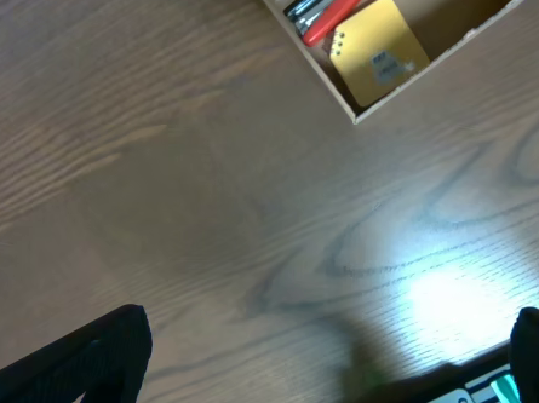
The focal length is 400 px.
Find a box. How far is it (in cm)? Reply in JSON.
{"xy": [451, 0], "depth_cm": 38.0}
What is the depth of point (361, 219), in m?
0.414
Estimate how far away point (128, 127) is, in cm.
42.2
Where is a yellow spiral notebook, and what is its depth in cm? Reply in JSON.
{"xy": [378, 56], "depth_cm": 38.2}
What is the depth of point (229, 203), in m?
0.423
